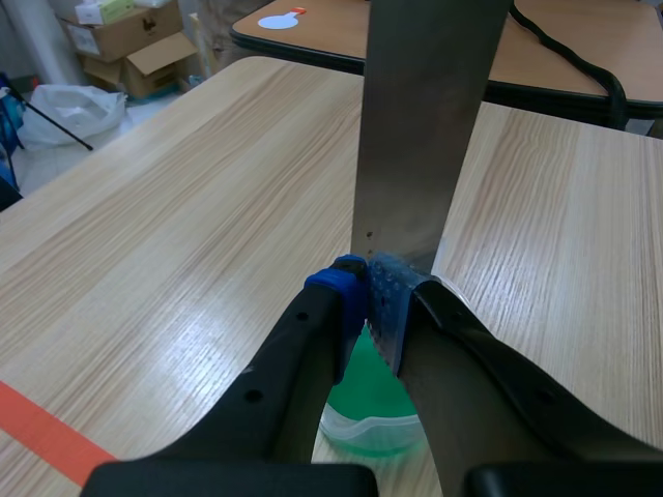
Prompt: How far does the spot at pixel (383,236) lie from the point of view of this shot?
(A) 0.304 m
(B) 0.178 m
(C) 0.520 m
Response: (B)

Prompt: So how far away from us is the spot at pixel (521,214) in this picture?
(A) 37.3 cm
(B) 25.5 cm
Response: (A)

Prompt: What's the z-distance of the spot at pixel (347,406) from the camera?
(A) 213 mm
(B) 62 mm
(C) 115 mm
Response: (A)

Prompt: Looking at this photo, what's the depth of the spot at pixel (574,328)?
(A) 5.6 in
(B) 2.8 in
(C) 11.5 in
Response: (C)

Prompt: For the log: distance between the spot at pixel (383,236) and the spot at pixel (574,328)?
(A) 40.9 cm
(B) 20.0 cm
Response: (B)

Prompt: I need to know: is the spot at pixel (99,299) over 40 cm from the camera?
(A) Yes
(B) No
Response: (B)

